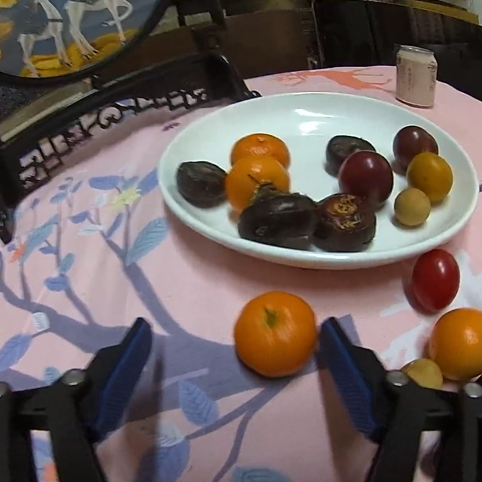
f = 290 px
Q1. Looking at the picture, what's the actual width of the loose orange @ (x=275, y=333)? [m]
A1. It's about 0.036 m across.

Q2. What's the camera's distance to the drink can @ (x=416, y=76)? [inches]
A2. Roughly 11.3 in.

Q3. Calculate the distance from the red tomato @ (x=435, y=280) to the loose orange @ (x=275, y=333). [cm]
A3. It's about 8.6 cm.

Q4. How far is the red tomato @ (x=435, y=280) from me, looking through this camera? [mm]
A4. Around 116 mm.

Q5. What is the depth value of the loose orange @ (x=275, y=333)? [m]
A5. Estimated at 0.110 m.

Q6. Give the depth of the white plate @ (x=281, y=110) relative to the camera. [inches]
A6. About 11.3 in from the camera.

